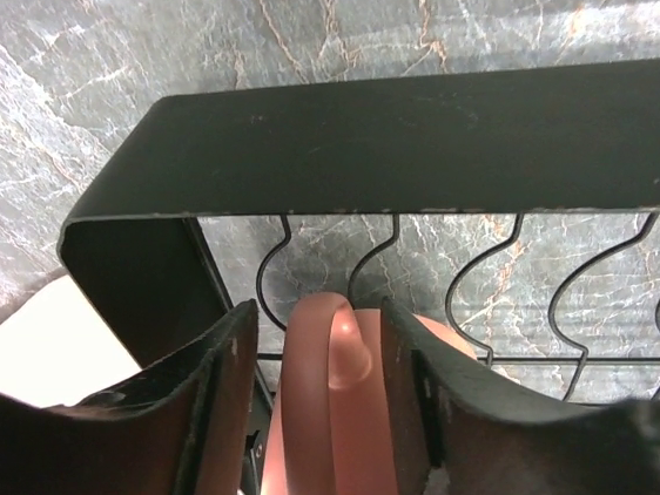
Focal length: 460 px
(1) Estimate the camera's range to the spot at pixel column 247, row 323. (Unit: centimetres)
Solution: 12.4 cm
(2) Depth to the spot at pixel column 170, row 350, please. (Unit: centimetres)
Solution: 14.1 cm
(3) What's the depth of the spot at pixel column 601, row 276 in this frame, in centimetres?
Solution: 18.1 cm
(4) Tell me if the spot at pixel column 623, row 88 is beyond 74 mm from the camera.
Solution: yes
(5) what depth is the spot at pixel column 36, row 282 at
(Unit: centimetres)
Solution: 22.7 cm
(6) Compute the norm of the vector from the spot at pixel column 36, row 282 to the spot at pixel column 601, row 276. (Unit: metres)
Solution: 0.258 m
